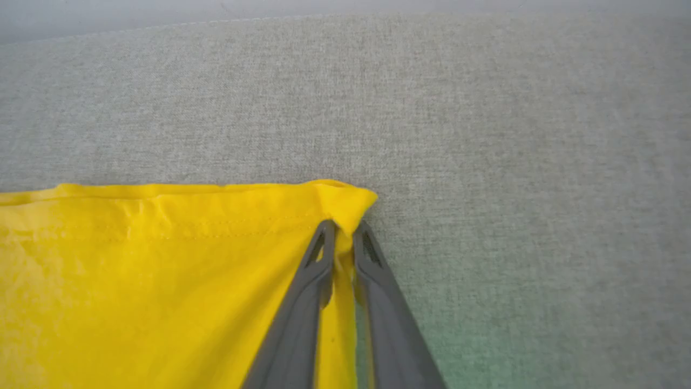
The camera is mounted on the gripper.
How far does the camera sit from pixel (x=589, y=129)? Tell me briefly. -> Looks like 5.1 inches.
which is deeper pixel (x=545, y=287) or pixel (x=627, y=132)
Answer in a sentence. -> It's pixel (x=627, y=132).
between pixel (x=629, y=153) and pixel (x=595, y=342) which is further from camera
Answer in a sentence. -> The farther one is pixel (x=629, y=153).
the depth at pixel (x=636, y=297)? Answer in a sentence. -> That's 4.3 inches.
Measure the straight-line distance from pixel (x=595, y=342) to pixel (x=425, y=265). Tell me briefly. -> About 3.0 inches.
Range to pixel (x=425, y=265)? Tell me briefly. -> About 4.5 inches.
